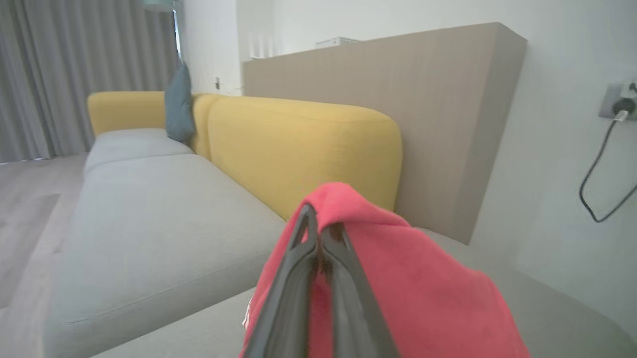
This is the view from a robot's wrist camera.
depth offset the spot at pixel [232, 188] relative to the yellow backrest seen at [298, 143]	9.9 inches
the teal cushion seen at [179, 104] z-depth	60.4 inches
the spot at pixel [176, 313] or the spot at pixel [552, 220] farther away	the spot at pixel [552, 220]
